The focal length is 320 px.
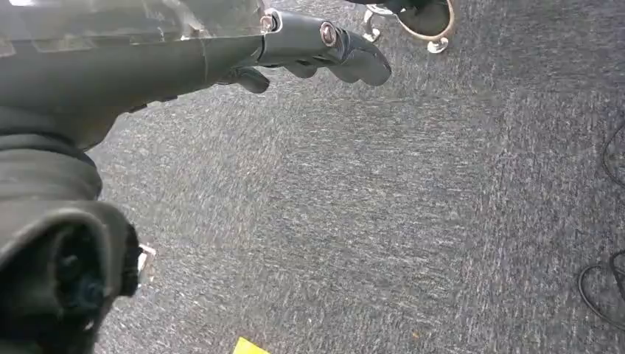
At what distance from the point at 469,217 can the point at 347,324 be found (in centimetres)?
29.8

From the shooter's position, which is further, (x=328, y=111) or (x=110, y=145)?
(x=110, y=145)

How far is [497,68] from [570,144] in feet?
0.715

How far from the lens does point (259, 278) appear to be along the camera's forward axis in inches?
29.04

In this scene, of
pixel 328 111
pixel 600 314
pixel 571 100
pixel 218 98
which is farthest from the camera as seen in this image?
pixel 218 98

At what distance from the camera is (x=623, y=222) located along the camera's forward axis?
46.2cm

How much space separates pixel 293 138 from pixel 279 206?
19.9 cm

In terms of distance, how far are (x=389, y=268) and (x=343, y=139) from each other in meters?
0.332

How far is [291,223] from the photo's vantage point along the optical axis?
2.494ft

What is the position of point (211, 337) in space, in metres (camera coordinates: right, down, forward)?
(-0.231, 0.367, 0.734)

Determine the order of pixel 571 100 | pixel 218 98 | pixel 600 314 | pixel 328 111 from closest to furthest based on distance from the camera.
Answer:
pixel 600 314, pixel 571 100, pixel 328 111, pixel 218 98

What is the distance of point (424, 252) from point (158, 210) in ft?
2.760

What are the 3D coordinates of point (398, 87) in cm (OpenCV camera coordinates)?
(20.9, -21.9, 77.1)

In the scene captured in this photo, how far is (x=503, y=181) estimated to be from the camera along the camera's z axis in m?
0.567

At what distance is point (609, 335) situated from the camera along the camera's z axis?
42.2 cm

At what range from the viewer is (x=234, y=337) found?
70.6cm

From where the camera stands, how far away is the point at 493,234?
1.767 ft

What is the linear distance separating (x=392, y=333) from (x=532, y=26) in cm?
68.0

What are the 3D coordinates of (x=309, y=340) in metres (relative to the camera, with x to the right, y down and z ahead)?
(-0.005, 0.316, 0.621)

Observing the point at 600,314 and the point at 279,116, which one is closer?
the point at 600,314

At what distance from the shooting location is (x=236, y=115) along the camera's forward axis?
1.056 metres

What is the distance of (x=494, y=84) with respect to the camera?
0.651 m

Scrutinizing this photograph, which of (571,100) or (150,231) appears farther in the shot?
(150,231)
